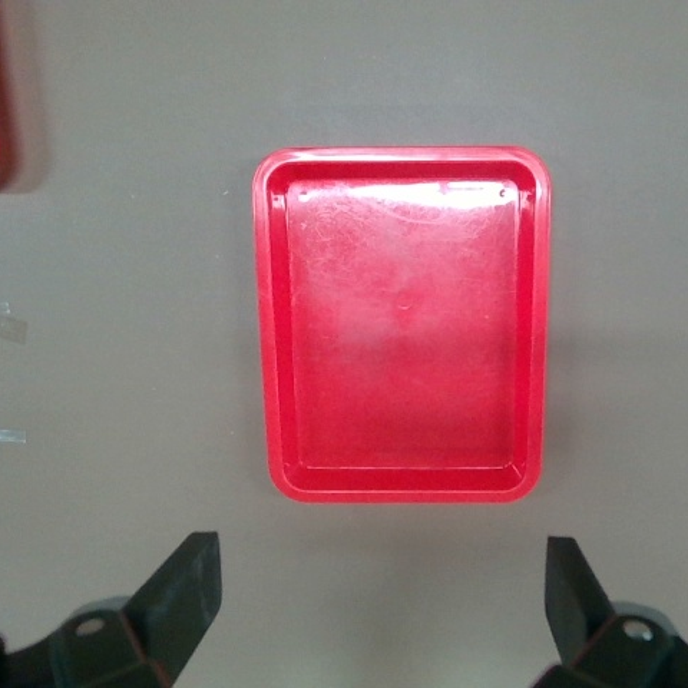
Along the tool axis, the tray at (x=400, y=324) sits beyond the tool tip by 15 in.
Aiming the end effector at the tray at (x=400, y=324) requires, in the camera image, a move up.
